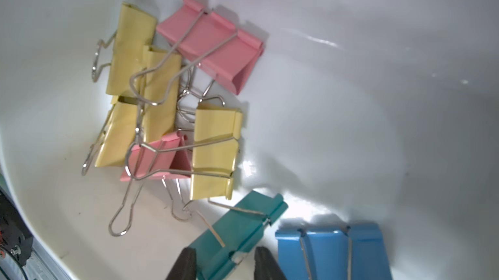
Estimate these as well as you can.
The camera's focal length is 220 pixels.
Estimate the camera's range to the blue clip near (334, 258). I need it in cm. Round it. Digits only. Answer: 11
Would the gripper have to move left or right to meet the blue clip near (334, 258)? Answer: right
